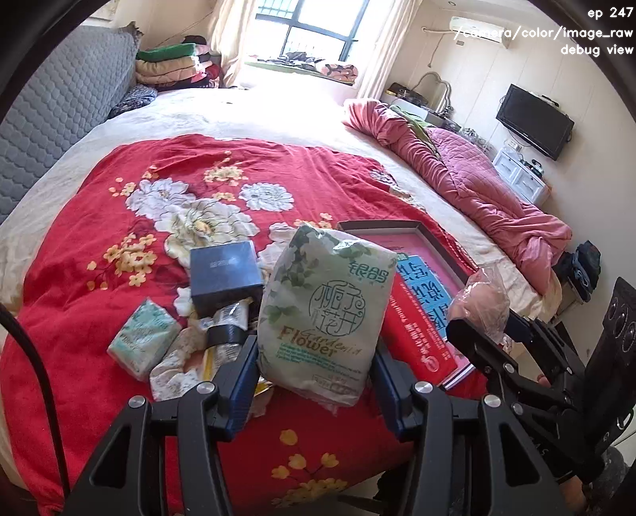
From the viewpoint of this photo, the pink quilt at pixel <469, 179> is 73.5 centimeters away.
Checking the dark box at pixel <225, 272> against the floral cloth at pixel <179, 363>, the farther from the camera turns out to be the dark box.
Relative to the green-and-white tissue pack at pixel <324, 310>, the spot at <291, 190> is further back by 38.3 centimeters.
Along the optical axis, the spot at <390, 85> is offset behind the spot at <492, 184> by 171.3 centimeters.
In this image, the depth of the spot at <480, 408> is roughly 6.2 centimeters.
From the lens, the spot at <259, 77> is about 197.1 centimeters away.
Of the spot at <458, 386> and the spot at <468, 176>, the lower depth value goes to the spot at <458, 386>.
